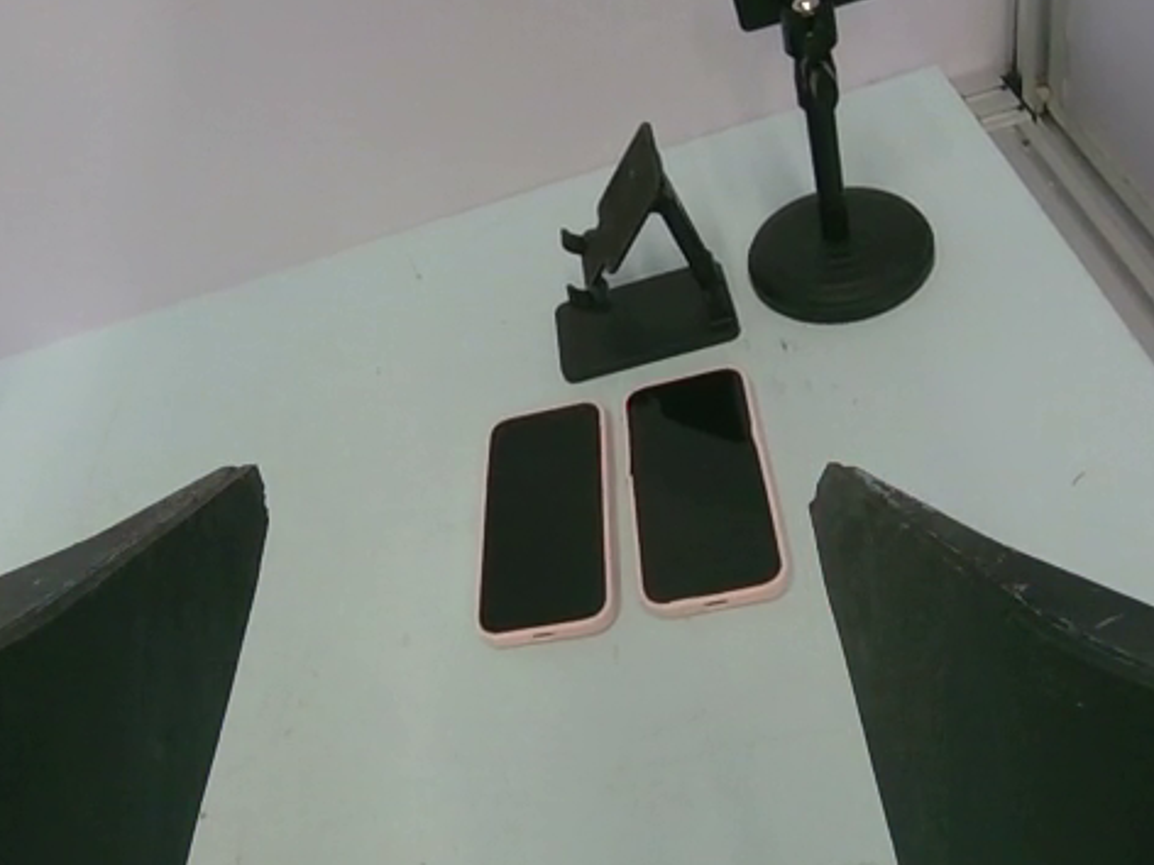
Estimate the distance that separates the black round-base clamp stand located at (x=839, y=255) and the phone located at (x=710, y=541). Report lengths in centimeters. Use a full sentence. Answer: Measured in 3D, the distance from the black round-base clamp stand located at (x=839, y=255) to the phone located at (x=710, y=541) is 20.8 cm.
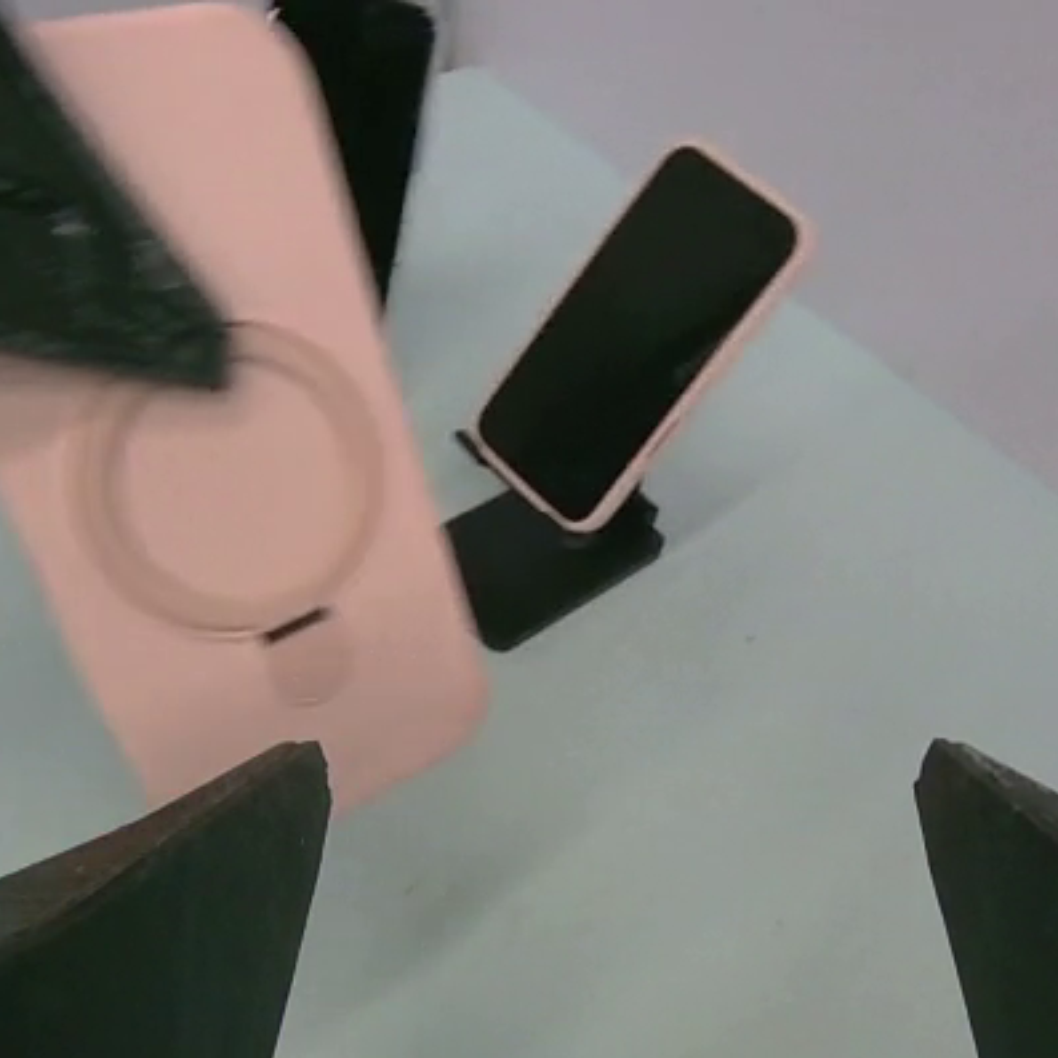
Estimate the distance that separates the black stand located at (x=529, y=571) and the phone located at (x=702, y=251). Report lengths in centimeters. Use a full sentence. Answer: Measured in 3D, the distance from the black stand located at (x=529, y=571) to the phone located at (x=702, y=251) is 16.3 cm.
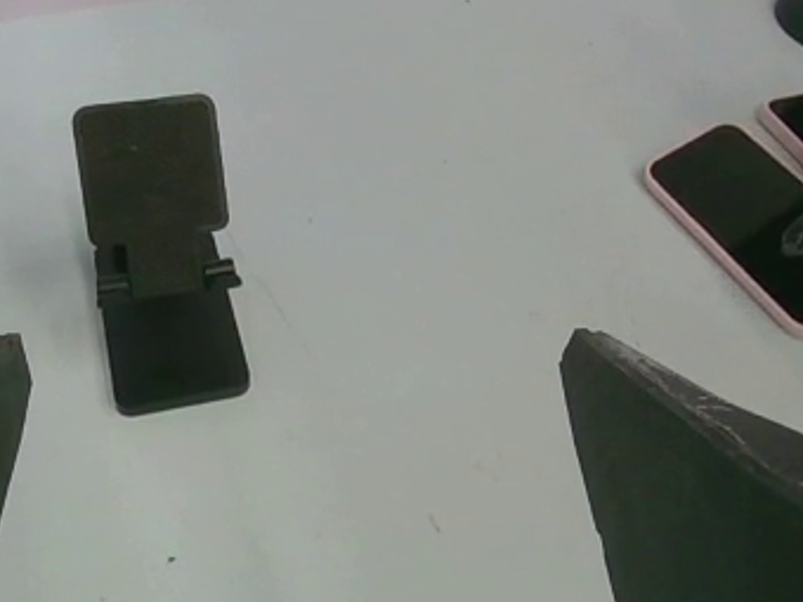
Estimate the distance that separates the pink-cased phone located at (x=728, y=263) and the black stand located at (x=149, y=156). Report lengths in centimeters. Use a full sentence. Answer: Measured in 3D, the distance from the pink-cased phone located at (x=728, y=263) to the black stand located at (x=149, y=156) is 35.4 cm.
